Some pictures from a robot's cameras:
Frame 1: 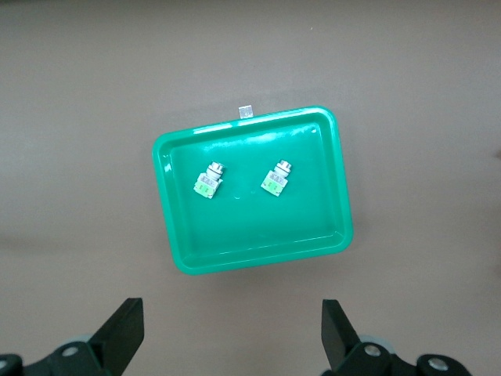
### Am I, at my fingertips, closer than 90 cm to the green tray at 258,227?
Yes.

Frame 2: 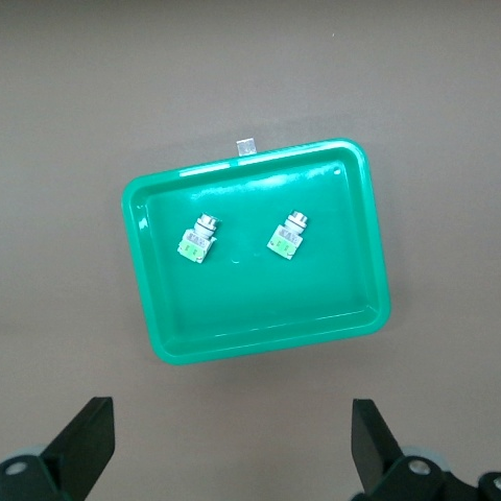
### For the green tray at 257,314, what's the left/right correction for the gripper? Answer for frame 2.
0.6 cm right, roughly.

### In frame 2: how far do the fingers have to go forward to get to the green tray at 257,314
Close to 41.2 cm.

